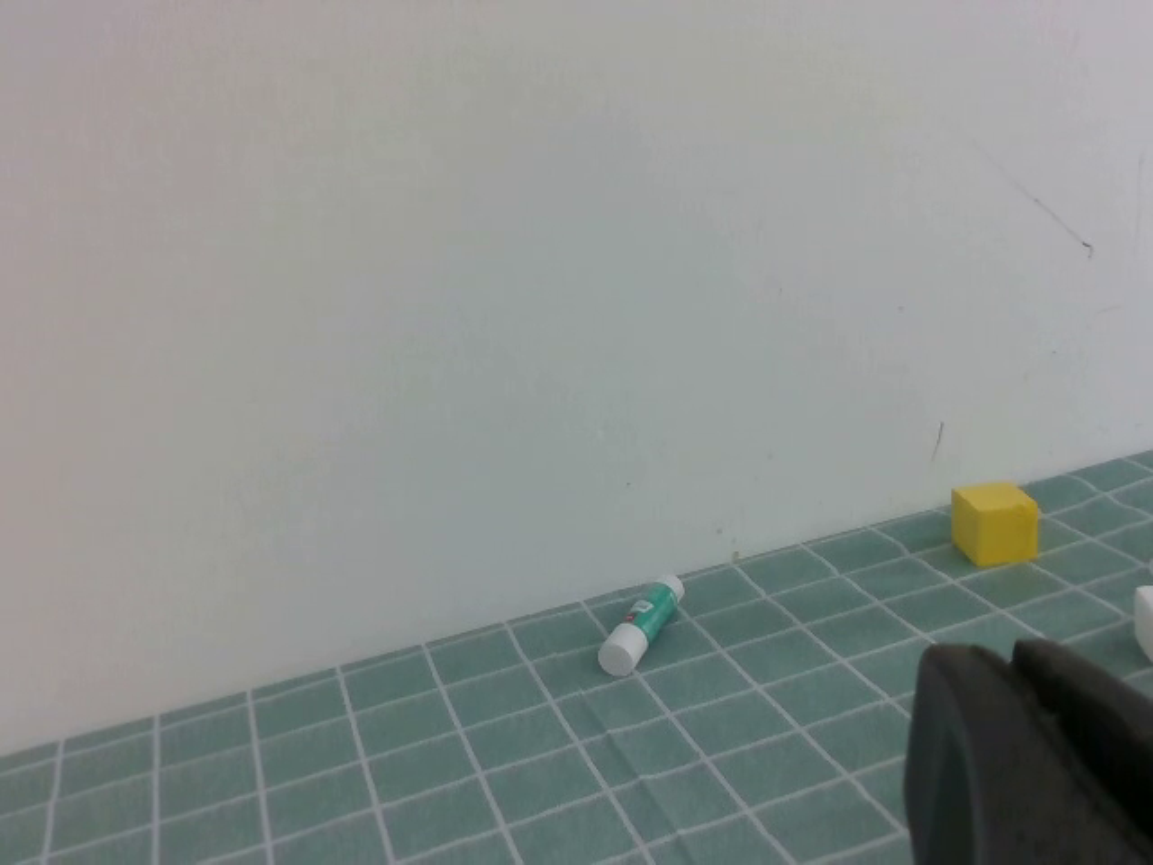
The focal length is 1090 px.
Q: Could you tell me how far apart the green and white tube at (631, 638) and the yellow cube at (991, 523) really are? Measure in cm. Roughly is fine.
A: 23 cm
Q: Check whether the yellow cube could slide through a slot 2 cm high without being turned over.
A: nope
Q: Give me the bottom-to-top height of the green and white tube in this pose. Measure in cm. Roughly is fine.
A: 2 cm
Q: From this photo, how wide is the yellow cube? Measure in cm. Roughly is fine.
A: 5 cm
